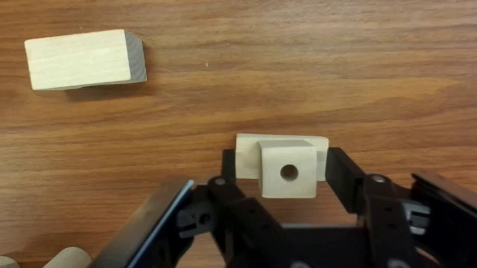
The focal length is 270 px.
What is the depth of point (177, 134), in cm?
19.9
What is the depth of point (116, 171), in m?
0.20
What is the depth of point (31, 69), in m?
0.17
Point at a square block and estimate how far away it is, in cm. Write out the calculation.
Location: (287, 181)
Edges: (261, 169), (316, 168)
Span in the image = √((316 - 261)² + (169 - 168)²) = 55 px
Physical span ≈ 3.3 cm
Depth = focal length × physical span / span in the image = 270 × 3.3 / 55 = 16.2 cm
